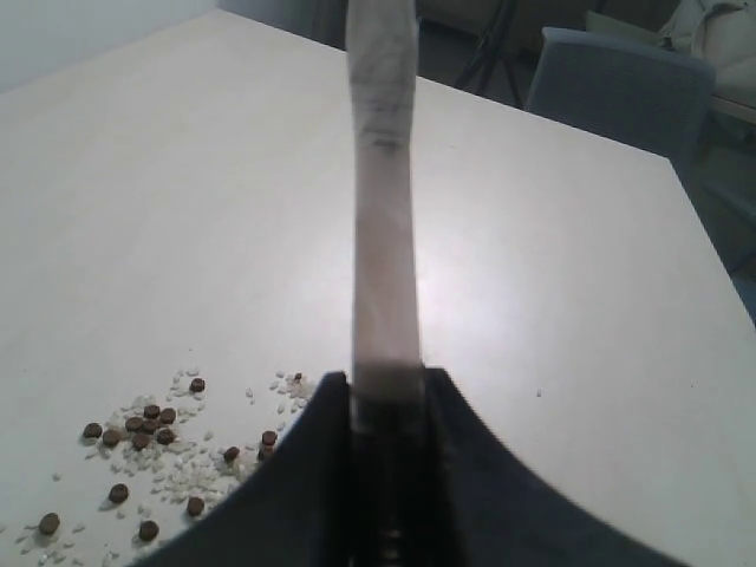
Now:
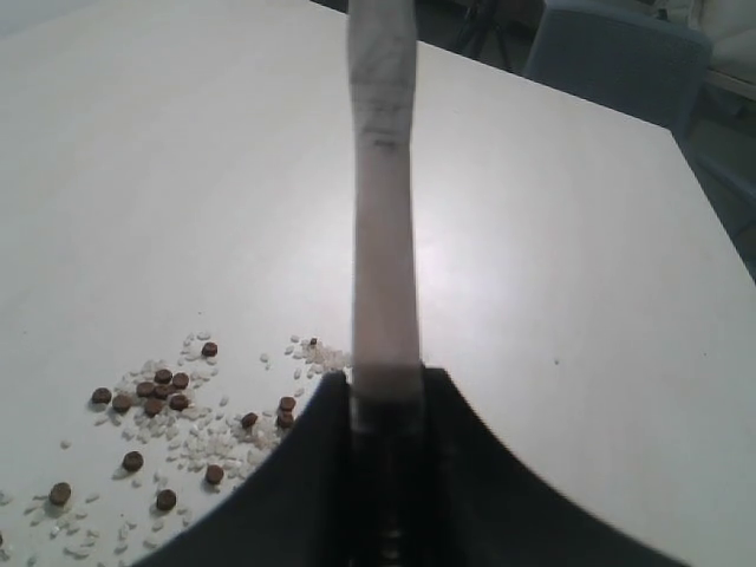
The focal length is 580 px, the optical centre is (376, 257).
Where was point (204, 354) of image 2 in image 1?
[192, 390]
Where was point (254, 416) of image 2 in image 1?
[236, 450]
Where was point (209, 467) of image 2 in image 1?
[191, 499]
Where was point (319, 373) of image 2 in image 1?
[302, 407]
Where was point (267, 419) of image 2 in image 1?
[249, 453]
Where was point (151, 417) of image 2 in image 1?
[139, 451]
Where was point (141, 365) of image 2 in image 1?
[131, 401]
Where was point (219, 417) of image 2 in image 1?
[203, 451]
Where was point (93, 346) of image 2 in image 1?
[88, 383]
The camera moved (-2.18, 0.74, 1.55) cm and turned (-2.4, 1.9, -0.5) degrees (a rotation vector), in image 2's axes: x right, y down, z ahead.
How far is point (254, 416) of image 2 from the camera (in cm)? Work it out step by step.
Match in image 1: (236, 450)
Lens distortion: small
Without the rotation = (236, 450) rotated by (2.4, -1.9, 0.5) degrees = (216, 424)
Shift in x = 216 - 254 = -38 px
Pixels from centre = 216 - 376 = -160 px
Depth = (focal length × move right - pixels from centre × move ahead) / shift = (580 × (-2.18) - (-160) × 1.55) / (-38) = (-1264.4 - (-248)) / (-38) = -1016.4 / (-38) = 26.7 cm
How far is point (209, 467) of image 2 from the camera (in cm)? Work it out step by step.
Match in image 1: (191, 499)
Lens distortion: small
Without the rotation = (191, 499) rotated by (2.4, -1.9, 0.5) degrees = (171, 472)
Shift in x = 171 - 209 = -38 px
Pixels from centre = 171 - 376 = -205 px
Depth = (focal length × move right - pixels from centre × move ahead) / shift = (580 × (-2.18) - (-205) × 1.55) / (-38) = (-1264.4 - (-317.75)) / (-38) = -946.65 / (-38) = 24.9 cm
